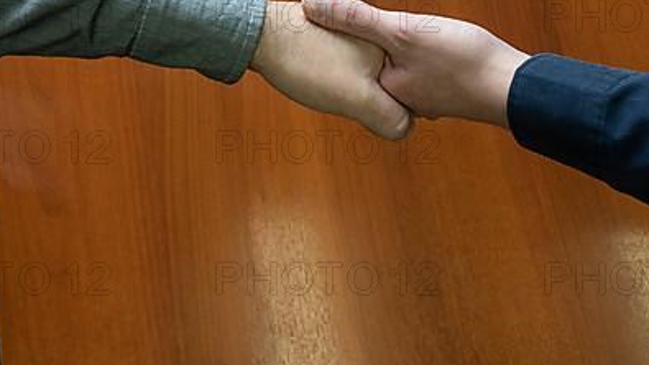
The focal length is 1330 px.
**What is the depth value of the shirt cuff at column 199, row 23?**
850 millimeters

